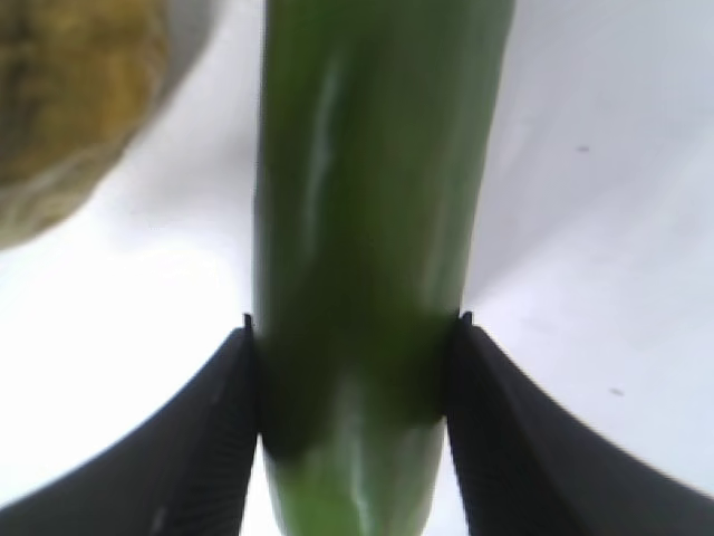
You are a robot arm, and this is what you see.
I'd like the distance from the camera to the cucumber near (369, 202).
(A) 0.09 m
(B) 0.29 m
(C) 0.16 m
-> (A)
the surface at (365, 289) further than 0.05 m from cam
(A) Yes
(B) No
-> (A)
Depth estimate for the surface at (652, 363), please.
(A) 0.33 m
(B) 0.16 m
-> (B)
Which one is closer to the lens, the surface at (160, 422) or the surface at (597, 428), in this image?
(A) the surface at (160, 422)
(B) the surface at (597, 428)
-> (A)
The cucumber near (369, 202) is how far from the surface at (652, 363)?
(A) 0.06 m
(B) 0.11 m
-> (B)
